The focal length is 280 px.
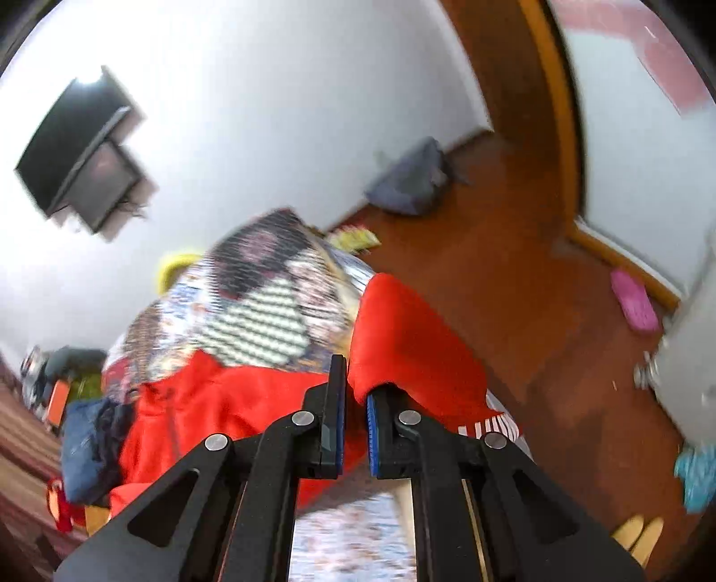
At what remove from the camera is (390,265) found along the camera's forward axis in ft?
3.911

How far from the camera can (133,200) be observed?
97.6 cm

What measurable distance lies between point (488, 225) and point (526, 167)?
545 millimetres

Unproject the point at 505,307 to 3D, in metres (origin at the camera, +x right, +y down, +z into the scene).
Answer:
(0.522, 0.038, 0.819)

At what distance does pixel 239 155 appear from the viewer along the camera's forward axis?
111.4 centimetres

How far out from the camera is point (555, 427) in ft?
1.702

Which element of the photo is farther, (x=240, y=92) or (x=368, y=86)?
(x=368, y=86)

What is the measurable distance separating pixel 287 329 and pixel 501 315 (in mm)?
699

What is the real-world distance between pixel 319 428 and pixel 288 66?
1.444 meters

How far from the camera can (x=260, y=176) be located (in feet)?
3.983

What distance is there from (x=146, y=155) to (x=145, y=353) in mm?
955

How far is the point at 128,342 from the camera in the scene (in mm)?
606

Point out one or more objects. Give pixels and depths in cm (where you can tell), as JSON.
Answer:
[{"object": "striped cuff", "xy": [492, 428]}, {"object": "pink slipper", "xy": [633, 304]}, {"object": "grey bag", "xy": [412, 178], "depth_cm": 118.0}, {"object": "TV", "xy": [81, 151]}]

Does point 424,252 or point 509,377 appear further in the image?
point 424,252

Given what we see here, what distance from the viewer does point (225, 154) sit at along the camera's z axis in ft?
3.546

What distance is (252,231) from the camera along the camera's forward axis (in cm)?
64.7

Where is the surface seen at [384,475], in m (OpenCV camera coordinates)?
(0.010, 0.051, 0.066)

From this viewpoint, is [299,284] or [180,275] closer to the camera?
[299,284]
